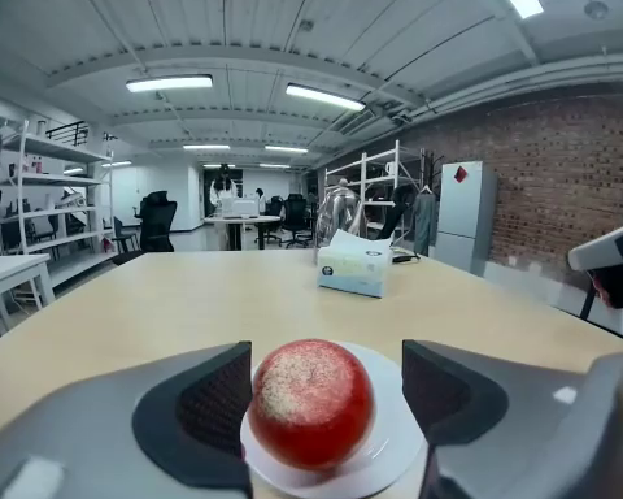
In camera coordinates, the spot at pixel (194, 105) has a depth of 2.91 m.
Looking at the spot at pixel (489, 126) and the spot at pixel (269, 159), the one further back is the spot at pixel (269, 159).
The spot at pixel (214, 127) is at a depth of 3.87 m.
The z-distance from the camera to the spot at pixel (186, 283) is 0.38 m.
